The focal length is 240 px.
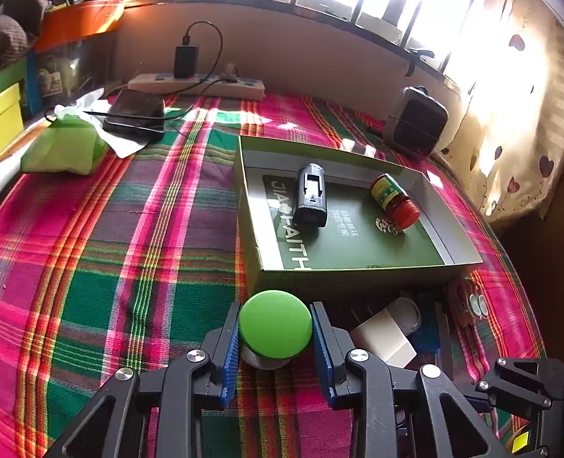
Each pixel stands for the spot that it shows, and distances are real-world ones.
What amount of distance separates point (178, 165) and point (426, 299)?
0.824 feet

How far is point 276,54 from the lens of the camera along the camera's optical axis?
444mm

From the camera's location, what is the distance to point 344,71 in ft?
1.57

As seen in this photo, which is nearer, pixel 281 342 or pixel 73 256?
pixel 281 342

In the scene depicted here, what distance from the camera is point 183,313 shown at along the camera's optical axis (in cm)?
12.6

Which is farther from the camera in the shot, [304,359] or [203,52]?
[203,52]

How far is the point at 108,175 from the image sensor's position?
0.18 m

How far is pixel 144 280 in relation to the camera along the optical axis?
0.13 meters

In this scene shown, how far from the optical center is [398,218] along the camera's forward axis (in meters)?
0.23

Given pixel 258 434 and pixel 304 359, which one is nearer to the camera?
pixel 258 434

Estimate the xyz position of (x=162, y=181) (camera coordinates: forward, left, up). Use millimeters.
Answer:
(196, 106, 44)

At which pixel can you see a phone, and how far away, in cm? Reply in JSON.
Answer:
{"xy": [135, 113], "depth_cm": 23.5}

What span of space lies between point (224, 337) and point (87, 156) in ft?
0.68

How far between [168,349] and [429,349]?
0.17m

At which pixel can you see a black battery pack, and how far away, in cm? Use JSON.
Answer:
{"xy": [311, 196], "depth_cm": 19.4}

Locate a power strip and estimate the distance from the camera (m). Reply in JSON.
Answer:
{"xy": [196, 85], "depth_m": 0.352}

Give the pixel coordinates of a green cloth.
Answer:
(62, 148)

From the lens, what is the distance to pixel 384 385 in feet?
0.20

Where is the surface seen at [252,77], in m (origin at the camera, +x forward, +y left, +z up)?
(0.477, 0.065, 0.351)

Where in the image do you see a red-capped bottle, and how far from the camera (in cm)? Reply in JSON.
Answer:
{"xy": [393, 203], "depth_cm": 22.5}

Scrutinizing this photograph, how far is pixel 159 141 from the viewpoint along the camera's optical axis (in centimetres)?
23.7

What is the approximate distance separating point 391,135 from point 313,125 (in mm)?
161

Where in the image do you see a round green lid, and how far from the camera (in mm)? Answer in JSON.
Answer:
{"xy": [275, 324], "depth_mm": 99}
